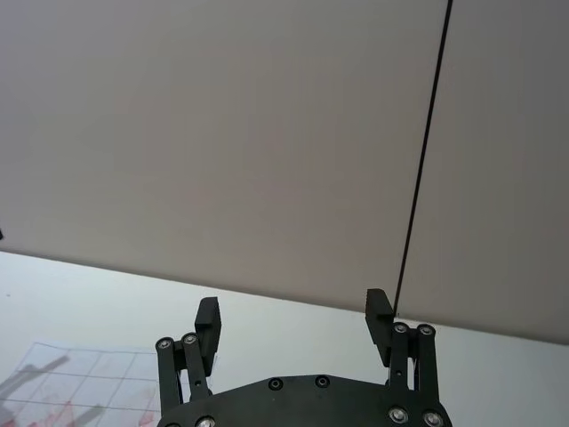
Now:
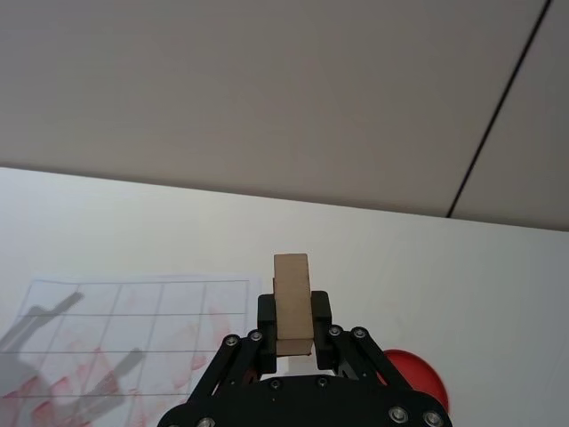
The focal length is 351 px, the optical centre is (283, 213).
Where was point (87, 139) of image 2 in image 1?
[105, 238]
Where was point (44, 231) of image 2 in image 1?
[54, 306]
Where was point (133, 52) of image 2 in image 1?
[146, 179]
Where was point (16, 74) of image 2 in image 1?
[67, 191]
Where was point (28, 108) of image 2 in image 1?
[69, 214]
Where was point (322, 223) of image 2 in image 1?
[276, 315]
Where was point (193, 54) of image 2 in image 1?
[185, 182]
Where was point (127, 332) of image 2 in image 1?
[96, 390]
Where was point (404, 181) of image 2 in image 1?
[346, 283]
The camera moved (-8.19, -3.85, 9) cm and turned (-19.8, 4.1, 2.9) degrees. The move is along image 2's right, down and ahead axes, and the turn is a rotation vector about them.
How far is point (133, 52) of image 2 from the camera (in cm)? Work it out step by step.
Same point in image 1: (146, 179)
Lens distortion: small
With the camera's turn undone = (146, 179) rotated by (19.8, -4.1, -2.9) degrees = (95, 52)
Parallax in x = 95 - 133 = -38 px
Pixels from centre = 95 - 283 = -188 px
Depth = (focal length * move right - pixels from centre * move ahead) / parallax = (351 * (-8.19) - (-188) * 9) / (-38) = (-2874.69 - (-1692)) / (-38) = -1182.69 / (-38) = 31.1 cm
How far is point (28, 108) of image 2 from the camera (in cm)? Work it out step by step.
Same point in image 1: (69, 214)
Lens distortion: small
With the camera's turn undone = (69, 214) rotated by (19.8, -4.1, -2.9) degrees = (16, 98)
Parallax in x = 16 - 28 = -12 px
Pixels from centre = 16 - 283 = -267 px
Depth = (focal length * move right - pixels from centre * move ahead) / parallax = (351 * (-8.19) - (-267) * 9) / (-12) = (-2874.69 - (-2403)) / (-12) = -471.69 / (-12) = 39.3 cm
